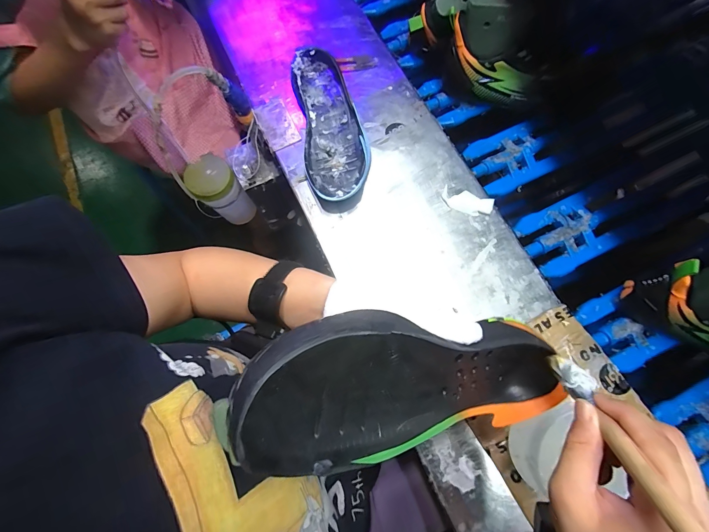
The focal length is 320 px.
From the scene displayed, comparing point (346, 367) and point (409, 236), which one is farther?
point (409, 236)

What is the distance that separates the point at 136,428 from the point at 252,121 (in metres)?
0.448

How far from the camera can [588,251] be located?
0.451 m

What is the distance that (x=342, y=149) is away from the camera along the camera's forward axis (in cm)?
46.0

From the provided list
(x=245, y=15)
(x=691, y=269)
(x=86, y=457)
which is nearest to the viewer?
(x=86, y=457)

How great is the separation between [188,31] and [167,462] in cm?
83.8

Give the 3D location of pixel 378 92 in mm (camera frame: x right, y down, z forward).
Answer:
(37, -271, 499)

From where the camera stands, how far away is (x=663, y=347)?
0.410m

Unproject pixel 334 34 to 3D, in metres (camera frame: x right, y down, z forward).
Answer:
(-0.034, -0.389, 0.537)

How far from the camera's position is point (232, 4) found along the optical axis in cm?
56.6

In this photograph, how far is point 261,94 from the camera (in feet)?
1.683

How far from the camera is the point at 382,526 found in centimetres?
43.7

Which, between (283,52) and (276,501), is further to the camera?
(283,52)

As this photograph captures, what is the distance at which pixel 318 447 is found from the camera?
189mm

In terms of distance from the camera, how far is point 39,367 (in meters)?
0.143

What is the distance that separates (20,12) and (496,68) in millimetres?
718

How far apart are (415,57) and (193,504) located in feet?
2.181

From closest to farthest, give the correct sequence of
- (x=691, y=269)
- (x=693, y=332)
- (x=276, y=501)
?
(x=276, y=501)
(x=691, y=269)
(x=693, y=332)

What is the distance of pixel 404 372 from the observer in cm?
21.8

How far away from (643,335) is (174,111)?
0.876 m

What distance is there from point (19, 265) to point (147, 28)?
67.6 centimetres

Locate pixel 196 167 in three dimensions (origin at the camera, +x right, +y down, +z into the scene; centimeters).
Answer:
(-25.8, -16.0, 52.1)

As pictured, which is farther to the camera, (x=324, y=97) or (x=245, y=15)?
(x=245, y=15)
